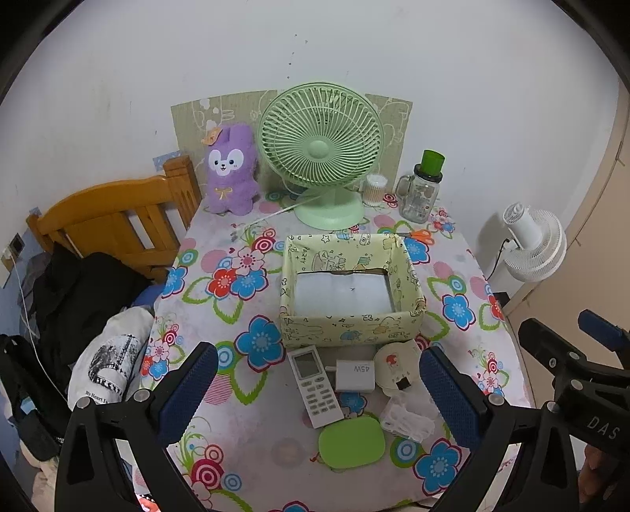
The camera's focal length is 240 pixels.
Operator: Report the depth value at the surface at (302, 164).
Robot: 0.388 meters
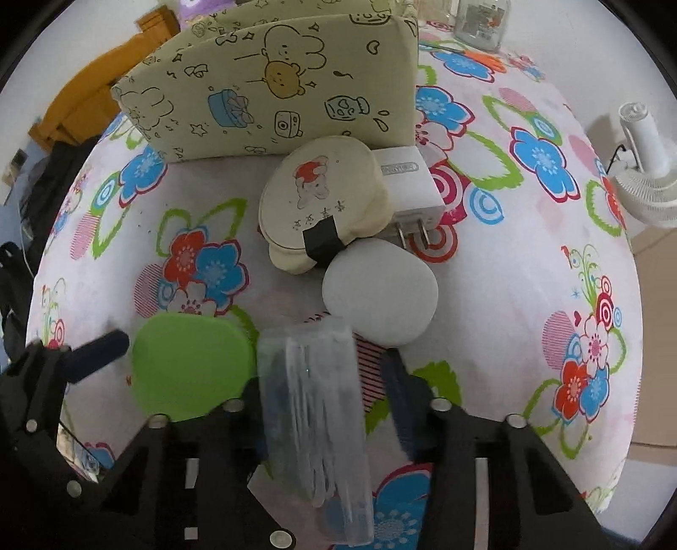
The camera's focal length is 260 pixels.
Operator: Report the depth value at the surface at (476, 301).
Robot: 0.130 meters
